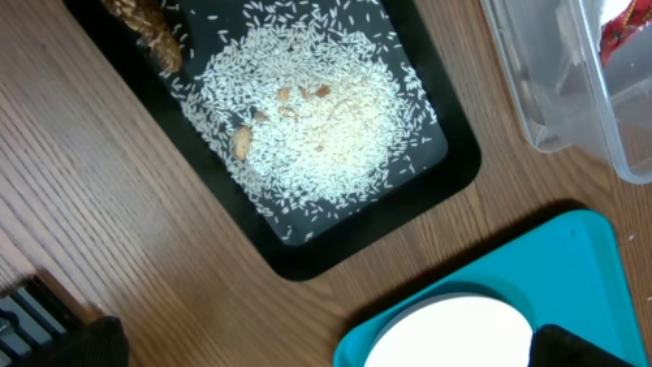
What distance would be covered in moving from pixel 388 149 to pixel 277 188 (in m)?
0.096

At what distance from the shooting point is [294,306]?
0.395m

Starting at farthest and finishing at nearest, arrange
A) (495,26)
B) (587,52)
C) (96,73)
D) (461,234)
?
(461,234) → (495,26) → (96,73) → (587,52)

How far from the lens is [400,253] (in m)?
0.391

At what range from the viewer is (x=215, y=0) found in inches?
11.38

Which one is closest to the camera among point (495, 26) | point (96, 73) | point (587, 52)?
point (587, 52)

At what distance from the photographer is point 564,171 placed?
1.266 ft

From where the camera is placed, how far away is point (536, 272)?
0.423m

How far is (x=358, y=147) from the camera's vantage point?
343 millimetres

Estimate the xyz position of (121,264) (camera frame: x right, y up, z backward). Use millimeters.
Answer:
(-170, -68, -351)

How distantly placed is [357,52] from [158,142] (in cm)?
16.4

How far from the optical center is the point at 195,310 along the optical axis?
37.9 cm

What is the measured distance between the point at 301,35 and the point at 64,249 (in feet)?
0.825

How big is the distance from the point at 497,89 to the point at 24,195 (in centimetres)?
38.0

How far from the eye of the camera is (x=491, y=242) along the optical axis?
0.402 meters

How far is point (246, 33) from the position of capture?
11.78 inches

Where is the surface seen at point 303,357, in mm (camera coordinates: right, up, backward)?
(-22, -174, -418)

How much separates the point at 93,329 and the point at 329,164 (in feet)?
0.885

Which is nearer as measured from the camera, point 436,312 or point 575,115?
point 575,115

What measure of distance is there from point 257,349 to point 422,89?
11.19 inches

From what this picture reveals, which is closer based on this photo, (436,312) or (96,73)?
(96,73)

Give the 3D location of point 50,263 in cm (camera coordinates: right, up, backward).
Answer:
(-22.3, -6.5, -34.1)

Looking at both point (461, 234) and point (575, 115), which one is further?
point (461, 234)
